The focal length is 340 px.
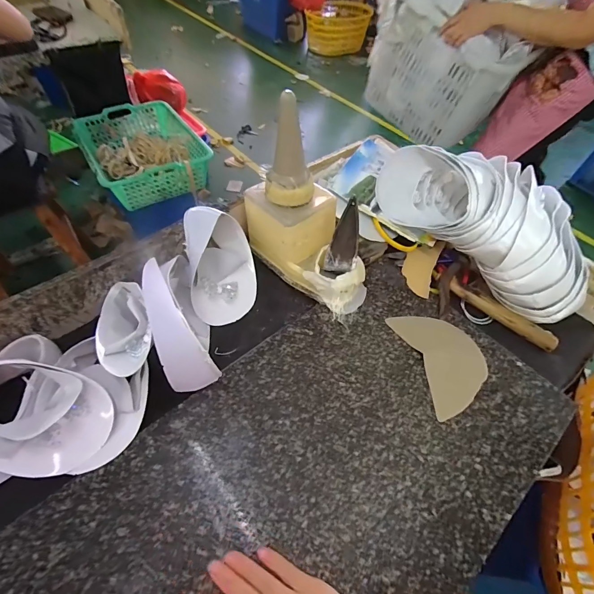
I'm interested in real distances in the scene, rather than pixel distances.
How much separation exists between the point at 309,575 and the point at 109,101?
4.681ft

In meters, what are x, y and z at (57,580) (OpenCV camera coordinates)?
(-0.232, 0.274, 0.332)

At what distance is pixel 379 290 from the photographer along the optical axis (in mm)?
561

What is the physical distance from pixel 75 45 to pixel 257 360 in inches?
45.52

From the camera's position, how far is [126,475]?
387mm

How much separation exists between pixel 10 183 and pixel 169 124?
51.6 centimetres

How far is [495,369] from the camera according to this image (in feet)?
1.587

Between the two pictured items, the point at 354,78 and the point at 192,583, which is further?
the point at 354,78

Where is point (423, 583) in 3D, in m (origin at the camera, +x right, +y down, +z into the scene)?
(0.127, 0.286, 0.344)

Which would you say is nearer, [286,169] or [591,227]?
[286,169]

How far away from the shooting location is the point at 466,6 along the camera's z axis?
34.88 inches

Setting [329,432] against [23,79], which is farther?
[23,79]

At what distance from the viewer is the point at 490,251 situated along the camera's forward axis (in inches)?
19.15

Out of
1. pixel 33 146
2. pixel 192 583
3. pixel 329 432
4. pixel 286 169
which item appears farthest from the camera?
pixel 33 146

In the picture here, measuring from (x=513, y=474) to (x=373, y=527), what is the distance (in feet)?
0.597

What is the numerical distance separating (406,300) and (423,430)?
20.2 centimetres

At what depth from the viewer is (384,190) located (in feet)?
1.912

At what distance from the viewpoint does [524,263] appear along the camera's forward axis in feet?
1.537

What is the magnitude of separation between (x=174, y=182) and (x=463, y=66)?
35.08 inches

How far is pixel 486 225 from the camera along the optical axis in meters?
0.484

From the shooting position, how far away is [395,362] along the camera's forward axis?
1.588ft

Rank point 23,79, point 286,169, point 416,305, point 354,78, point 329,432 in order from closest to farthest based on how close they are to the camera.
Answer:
point 329,432
point 286,169
point 416,305
point 23,79
point 354,78

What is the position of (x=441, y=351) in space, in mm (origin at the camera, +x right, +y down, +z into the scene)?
(208, 78, 495)
